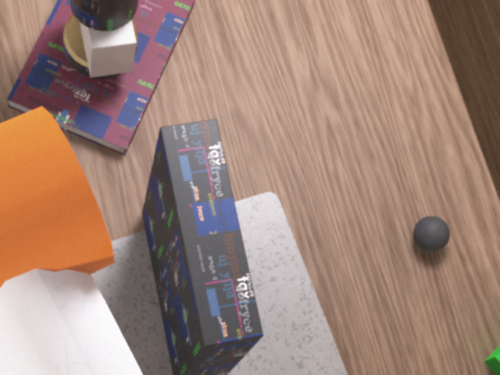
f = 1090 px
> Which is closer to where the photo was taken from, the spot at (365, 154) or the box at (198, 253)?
box at (198, 253)
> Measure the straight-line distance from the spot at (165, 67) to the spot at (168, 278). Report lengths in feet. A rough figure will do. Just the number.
1
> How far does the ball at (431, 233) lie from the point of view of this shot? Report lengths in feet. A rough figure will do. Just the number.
4
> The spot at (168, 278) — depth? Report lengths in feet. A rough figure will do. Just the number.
4
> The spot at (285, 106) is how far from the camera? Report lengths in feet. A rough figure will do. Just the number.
4
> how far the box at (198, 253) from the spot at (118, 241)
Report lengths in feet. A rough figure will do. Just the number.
1
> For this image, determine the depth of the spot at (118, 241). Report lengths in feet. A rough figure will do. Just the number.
4
